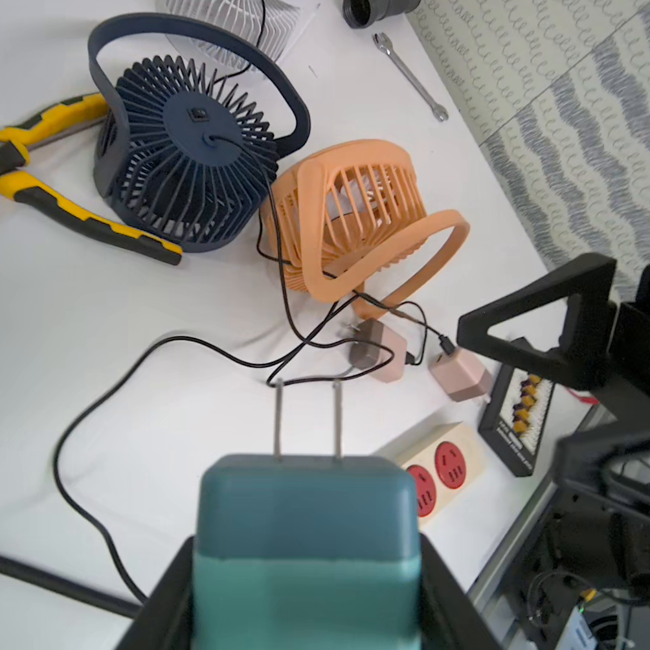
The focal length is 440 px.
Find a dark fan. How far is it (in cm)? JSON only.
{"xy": [191, 153], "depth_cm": 30.6}
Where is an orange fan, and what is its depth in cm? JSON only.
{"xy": [355, 223], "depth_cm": 33.8}
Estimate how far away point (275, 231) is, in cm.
34.3
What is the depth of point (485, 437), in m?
0.453
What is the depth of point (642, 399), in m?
0.194
